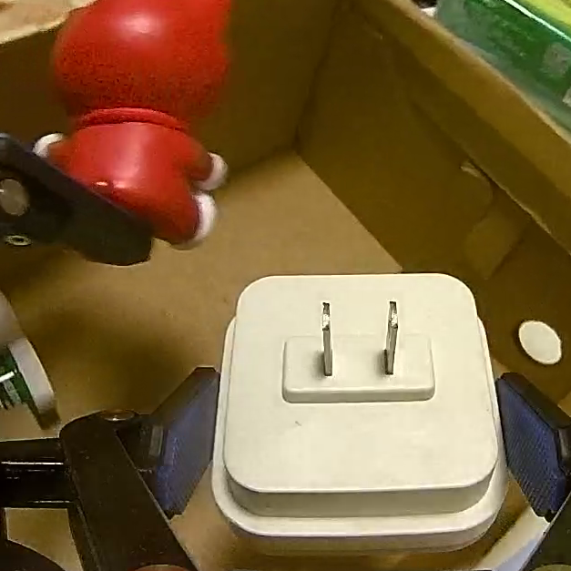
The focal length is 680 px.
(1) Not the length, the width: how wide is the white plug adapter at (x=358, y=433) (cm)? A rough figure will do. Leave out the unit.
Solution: 5
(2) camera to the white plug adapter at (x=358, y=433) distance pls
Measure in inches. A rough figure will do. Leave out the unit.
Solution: 4
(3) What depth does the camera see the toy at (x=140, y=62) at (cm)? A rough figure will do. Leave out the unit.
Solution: 15
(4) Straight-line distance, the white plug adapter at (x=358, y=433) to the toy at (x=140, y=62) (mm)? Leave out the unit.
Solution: 95
